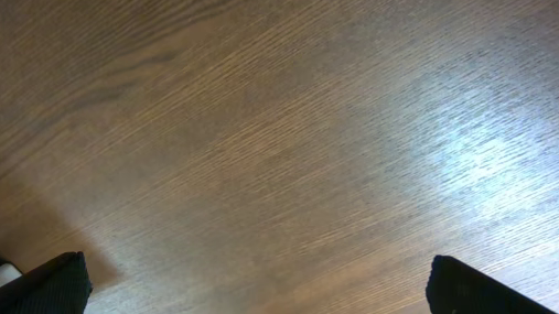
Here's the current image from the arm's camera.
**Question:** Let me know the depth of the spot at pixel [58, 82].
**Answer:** Depth: 24.4 cm.

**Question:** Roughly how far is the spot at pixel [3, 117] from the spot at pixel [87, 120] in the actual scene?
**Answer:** About 6.7 cm apart.

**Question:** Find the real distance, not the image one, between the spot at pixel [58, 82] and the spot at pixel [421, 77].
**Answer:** My estimate is 25.3 cm.

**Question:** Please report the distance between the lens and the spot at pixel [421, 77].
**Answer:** Roughly 24.2 cm.

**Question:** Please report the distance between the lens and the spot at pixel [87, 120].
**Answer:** It's 25.7 cm away.

